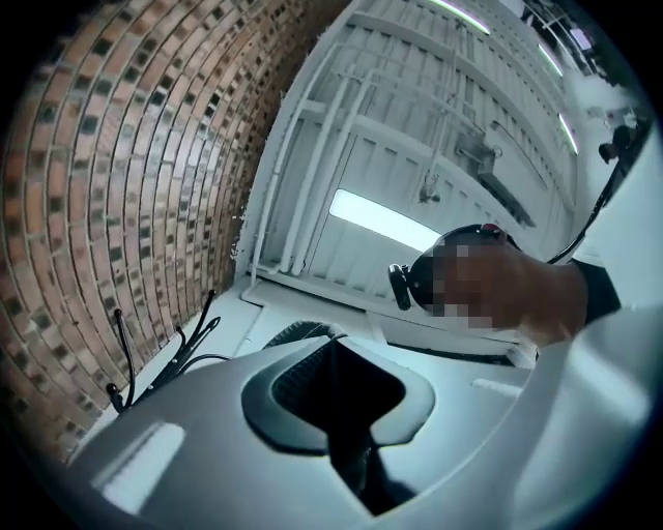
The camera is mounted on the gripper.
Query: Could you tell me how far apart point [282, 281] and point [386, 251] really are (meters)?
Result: About 1.13 m
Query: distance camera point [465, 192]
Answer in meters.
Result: About 1.34 m
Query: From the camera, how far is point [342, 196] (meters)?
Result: About 1.03 m
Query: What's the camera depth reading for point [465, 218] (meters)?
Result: About 1.46 m
